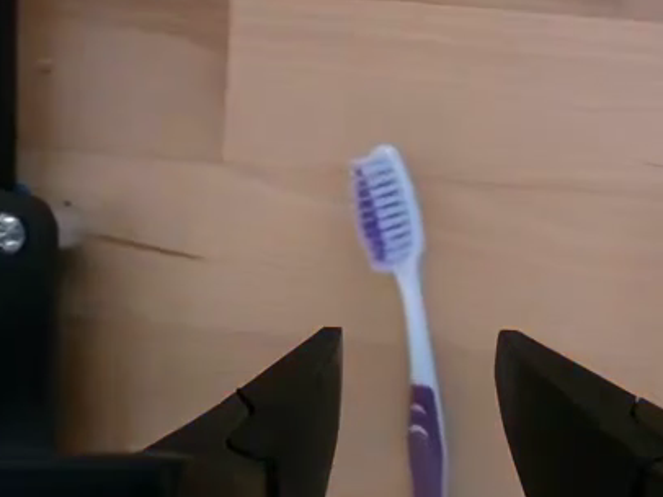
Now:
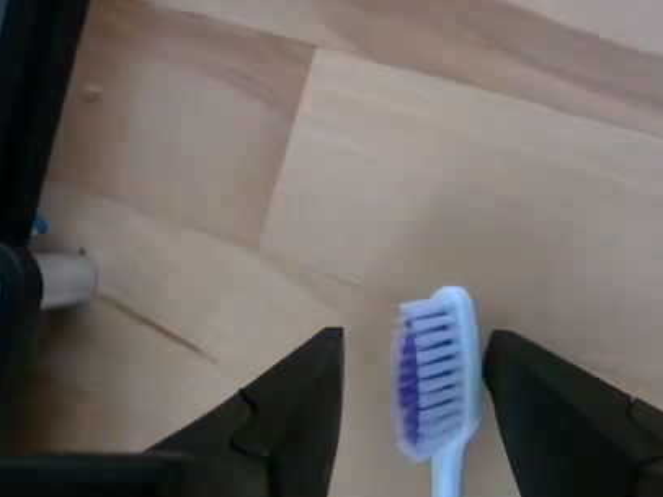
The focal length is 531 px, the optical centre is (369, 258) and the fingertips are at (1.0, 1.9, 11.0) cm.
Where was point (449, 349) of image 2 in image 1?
[390, 187]
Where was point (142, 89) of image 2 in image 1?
[86, 52]
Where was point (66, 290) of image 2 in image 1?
[67, 234]
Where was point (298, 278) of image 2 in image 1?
[262, 176]
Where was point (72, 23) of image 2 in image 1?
[8, 7]
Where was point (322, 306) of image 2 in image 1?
[287, 193]
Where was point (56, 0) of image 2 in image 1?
out of view
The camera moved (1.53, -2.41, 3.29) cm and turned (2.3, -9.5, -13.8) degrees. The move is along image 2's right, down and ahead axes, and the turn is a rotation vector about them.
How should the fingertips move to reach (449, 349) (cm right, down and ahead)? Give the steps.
Same point in image 1: (390, 187)
Lens distortion: small
Corrected for the turn = (390, 187) rotated by (-2.3, 9.5, 13.8) degrees = (493, 225)
Shift in y = 225 - 349 = -124 px
Pixels from centre = 225 - 258 = -33 px
Depth = (focal length · move down - pixels from centre · move ahead) / shift = (531 · (-2.41) - (-33) · 3.29) / (-124) = (-1279.71 - (-108.57)) / (-124) = -1171.14 / (-124) = 9.4 cm
Right of the camera = (x - centre x) · depth / focal length = (449 - 369) · 9.4 / 531 = 1.4 cm
Down from the camera = (y - centre y) · depth / focal length = (349 - 258) · 9.4 / 531 = 1.6 cm
Offset = (right, down, depth) - fingertips = (1.4, 1.6, 9.4) - (1.0, 1.9, 11.0) = (0.4, -0.3, -1.6) cm
Between the fingers? yes
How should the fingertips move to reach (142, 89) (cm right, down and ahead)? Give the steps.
Same point in image 1: (86, 52)
Lens distortion: small
Corrected for the turn = (86, 52) rotated by (-2.3, 9.5, 13.8) degrees = (242, 41)
Shift in x = 242 - 142 = 100 px
Pixels from centre = 242 - 369 = -127 px
Depth = (focal length · move right - pixels from centre · move ahead) / shift = (531 · 1.53 - (-127) · 3.29) / 100 = (812.43 - (-417.83)) / 100 = 1230.26 / 100 = 12.3 cm
Right of the camera = (x - centre x) · depth / focal length = (142 - 369) · 12.3 / 531 = -5.3 cm
Down from the camera = (y - centre y) · depth / focal length = (89 - 258) · 12.3 / 531 = -3.9 cm
Offset = (right, down, depth) - fingertips = (-5.3, -3.9, 12.3) - (1.0, 1.9, 11.0) = (-6.3, -5.8, 1.3) cm
Between the fingers? no
